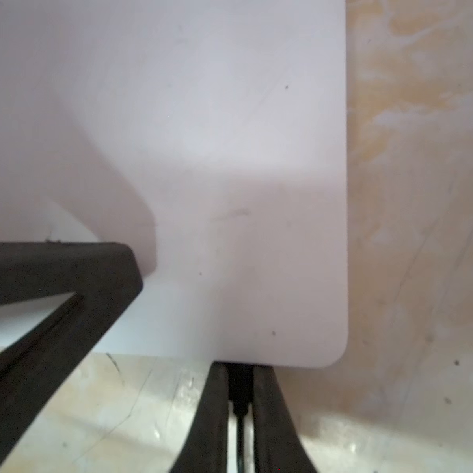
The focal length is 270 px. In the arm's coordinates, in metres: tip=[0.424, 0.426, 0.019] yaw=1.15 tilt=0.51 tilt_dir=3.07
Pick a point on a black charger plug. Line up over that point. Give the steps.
Black charger plug: at (240, 386)
Going straight down, the gripper lands at: (239, 383)
Offset right in the picture ≈ 0.002 m
Offset up in the picture ≈ 0.003 m
Picture right, in the arm's axes = (cos(yaw), sin(yaw)) = (cos(1.15), sin(1.15)) = (0.408, 0.913)
Picture up, in the arm's axes = (-sin(yaw), cos(yaw)) = (-0.913, 0.408)
Move = offset right × picture right + offset up × picture up = 0.002 × (0.408, 0.913) + 0.003 × (-0.913, 0.408) = (-0.002, 0.003) m
New position = tip + move = (0.424, 0.426) + (-0.002, 0.003) = (0.422, 0.429) m
Distance to move = √((-0.002)² + 0.003²) = 0.004 m
Lined up before the move (within 0.02 m)? 0.004 < 0.02, so yes
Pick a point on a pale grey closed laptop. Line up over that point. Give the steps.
Pale grey closed laptop: at (226, 164)
Going straight down, the gripper lands at: (239, 383)
Offset right in the picture ≈ -0.001 m
Offset up in the picture ≈ 0.071 m
Picture right, in the arm's axes = (cos(yaw), sin(yaw)) = (cos(1.15), sin(1.15)) = (0.408, 0.913)
Picture up, in the arm's axes = (-sin(yaw), cos(yaw)) = (-0.913, 0.408)
Move = offset right × picture right + offset up × picture up = -0.001 × (0.408, 0.913) + 0.071 × (-0.913, 0.408) = (-0.065, 0.028) m
New position = tip + move = (0.424, 0.426) + (-0.065, 0.028) = (0.359, 0.454) m
Distance to move = √((-0.065)² + 0.028²) = 0.071 m
Lined up before the move (within 0.02 m)? 0.071 ≥ 0.02, so no
